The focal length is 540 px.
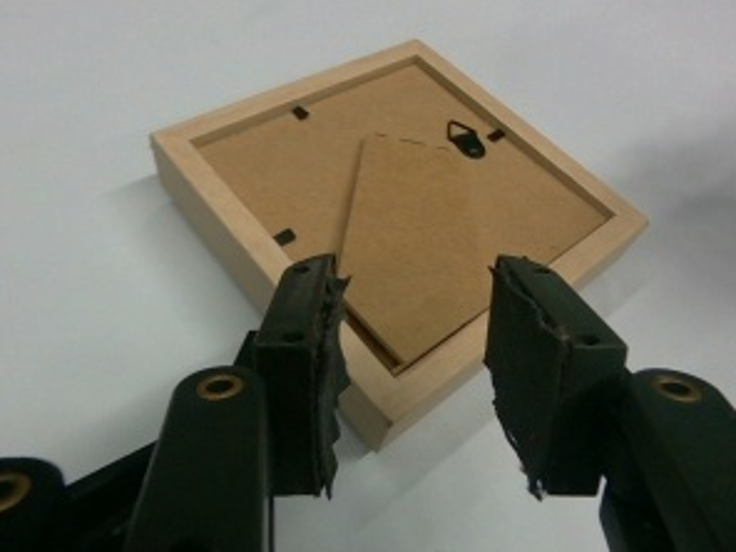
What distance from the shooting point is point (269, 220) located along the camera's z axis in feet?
0.540

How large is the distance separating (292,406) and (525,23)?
302mm

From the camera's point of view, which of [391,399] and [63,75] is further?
[63,75]

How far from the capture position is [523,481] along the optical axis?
0.513 feet

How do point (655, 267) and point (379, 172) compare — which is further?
point (655, 267)

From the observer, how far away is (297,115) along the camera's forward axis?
0.194 metres

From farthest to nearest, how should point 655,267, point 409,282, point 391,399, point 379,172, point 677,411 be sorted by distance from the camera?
point 655,267 > point 379,172 > point 409,282 > point 391,399 > point 677,411

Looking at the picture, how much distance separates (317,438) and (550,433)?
34 mm

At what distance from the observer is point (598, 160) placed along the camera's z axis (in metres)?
0.248

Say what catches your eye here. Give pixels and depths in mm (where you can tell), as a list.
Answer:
- folded cardboard stand (431,239): 166 mm
- small black hanger (466,140)

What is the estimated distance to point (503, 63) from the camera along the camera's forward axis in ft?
0.926

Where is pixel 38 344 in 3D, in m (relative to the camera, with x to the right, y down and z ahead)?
(-0.098, 0.020, 0.160)

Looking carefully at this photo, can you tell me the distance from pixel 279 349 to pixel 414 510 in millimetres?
95

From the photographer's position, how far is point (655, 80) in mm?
295

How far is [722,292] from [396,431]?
153 mm

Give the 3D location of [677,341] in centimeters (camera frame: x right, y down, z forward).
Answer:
(11.2, 2.4, 19.5)

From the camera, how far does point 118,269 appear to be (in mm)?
178

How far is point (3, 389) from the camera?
151mm
